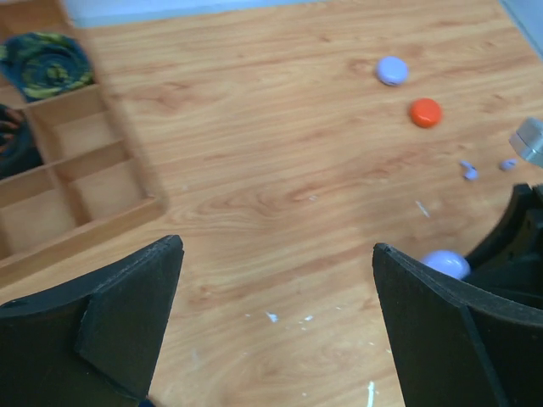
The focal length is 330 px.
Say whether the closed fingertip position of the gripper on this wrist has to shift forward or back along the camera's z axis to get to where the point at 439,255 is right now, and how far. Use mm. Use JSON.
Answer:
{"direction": "forward", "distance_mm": 177}

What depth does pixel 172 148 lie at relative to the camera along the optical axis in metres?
0.44

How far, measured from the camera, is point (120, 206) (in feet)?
1.30

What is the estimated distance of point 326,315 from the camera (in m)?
0.39

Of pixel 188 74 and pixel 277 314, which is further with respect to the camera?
pixel 188 74

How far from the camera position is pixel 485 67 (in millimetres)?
581

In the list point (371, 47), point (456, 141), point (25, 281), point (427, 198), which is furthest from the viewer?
point (371, 47)

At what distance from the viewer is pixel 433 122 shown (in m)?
0.50

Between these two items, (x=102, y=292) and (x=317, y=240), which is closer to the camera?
(x=102, y=292)

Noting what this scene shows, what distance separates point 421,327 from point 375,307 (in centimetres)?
32.1

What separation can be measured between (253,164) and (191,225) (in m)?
0.12

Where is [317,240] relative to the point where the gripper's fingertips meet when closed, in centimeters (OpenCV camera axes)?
(5.2, 2.4, 27.0)

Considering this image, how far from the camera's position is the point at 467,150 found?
50.6cm

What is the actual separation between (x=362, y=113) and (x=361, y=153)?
0.07m

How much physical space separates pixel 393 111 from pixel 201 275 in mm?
375

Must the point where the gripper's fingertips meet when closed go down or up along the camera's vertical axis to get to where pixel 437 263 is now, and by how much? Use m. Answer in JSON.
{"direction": "down", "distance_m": 0.037}

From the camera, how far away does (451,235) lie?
44.9cm

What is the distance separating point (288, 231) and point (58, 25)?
430 mm

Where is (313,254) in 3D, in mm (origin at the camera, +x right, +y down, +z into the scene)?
(45, 60, 412)

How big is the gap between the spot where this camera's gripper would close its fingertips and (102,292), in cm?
7.8

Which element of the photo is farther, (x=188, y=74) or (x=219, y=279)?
(x=188, y=74)

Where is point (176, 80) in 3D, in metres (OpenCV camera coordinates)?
(-0.145, -0.182, 0.479)

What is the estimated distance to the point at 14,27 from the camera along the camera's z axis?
1.458 feet

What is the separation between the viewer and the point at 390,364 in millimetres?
377

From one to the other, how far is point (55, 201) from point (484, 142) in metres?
0.61

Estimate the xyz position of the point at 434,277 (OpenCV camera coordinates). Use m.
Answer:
(0.048, 0.022, 0.100)

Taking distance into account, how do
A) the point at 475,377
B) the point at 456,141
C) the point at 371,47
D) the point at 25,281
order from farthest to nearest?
the point at 371,47
the point at 456,141
the point at 25,281
the point at 475,377
